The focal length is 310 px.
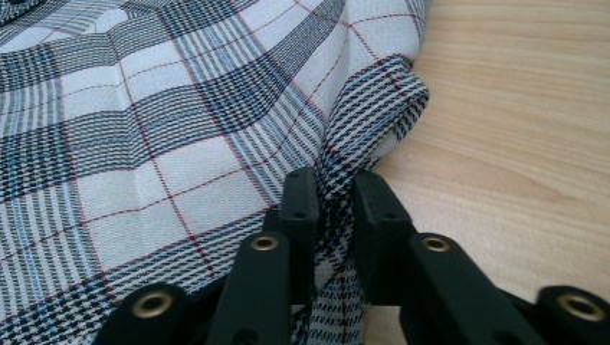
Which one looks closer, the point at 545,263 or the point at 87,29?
the point at 545,263

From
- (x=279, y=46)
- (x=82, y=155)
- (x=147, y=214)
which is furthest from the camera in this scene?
(x=279, y=46)

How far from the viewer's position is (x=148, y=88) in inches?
6.53

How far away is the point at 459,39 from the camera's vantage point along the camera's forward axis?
16.7 centimetres

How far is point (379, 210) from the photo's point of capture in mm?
75

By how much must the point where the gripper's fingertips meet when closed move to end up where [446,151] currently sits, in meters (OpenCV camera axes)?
(0.049, -0.015, 0.015)

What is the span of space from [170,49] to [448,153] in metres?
0.158

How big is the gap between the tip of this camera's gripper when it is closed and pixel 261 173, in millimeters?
26

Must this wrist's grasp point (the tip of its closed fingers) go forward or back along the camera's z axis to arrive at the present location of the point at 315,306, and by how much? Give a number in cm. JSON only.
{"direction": "back", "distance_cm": 3.1}

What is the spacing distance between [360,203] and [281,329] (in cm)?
4.2

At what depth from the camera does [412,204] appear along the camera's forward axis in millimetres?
116

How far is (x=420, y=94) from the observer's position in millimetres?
101

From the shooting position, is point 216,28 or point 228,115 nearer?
point 228,115

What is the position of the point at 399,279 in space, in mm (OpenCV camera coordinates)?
(22, 25, 73)

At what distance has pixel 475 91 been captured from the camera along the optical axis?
0.146 metres

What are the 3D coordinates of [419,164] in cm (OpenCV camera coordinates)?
(4.6, -0.3, 12.5)

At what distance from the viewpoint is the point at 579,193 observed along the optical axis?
0.377 feet

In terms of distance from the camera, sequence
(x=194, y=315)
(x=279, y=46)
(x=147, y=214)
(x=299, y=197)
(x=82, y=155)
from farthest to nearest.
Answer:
(x=279, y=46)
(x=82, y=155)
(x=147, y=214)
(x=299, y=197)
(x=194, y=315)

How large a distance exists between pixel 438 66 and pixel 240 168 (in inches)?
4.36

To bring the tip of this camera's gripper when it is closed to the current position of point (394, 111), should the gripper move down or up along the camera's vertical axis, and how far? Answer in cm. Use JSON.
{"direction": "up", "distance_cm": 2.6}

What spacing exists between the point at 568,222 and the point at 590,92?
7.4 cm

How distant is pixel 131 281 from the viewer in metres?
0.093

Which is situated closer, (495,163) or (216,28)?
(495,163)

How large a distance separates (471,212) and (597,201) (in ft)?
0.151

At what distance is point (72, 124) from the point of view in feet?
0.514

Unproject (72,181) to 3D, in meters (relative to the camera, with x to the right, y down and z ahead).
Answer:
(-0.096, 0.004, 0.128)

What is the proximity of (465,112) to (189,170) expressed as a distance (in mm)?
121
